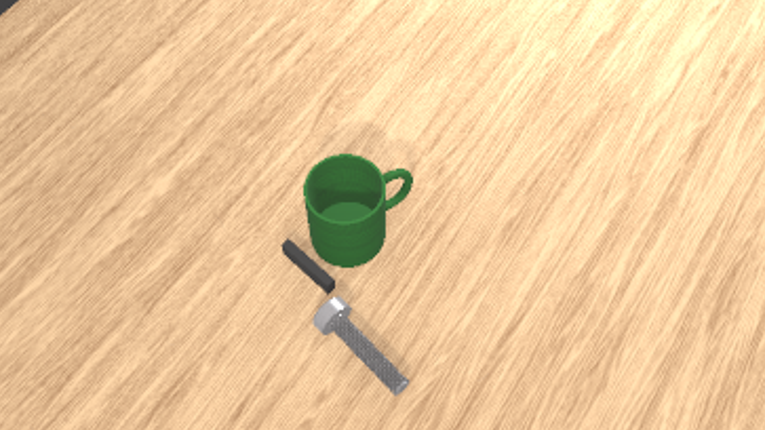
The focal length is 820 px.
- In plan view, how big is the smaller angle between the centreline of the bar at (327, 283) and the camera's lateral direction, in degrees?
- 44 degrees.
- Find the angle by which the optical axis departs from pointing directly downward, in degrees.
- 29 degrees.
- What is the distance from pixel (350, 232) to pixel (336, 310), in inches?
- 3 inches.
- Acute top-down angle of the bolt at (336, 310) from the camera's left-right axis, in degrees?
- 47 degrees.
